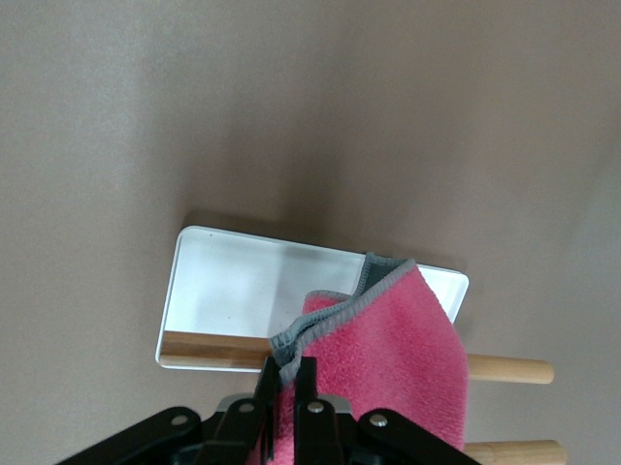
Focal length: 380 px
[request] Figure out whether the tray located at (233, 286) or the pink cloth located at (397, 353) is nearer the camera.
[reply] the pink cloth
[request] Please determine how far apart the pink cloth located at (397, 353) and the tray located at (233, 286) are. Answer in cm. Roughly is fine.
[reply] approx. 13 cm
[request] Say the depth of the surface at (363, 193). Answer in cm. Roughly is fine.
[reply] approx. 28 cm
[request] For this image, determine the depth of the surface at (98, 212). Answer in cm. Roughly is fine.
[reply] approx. 23 cm
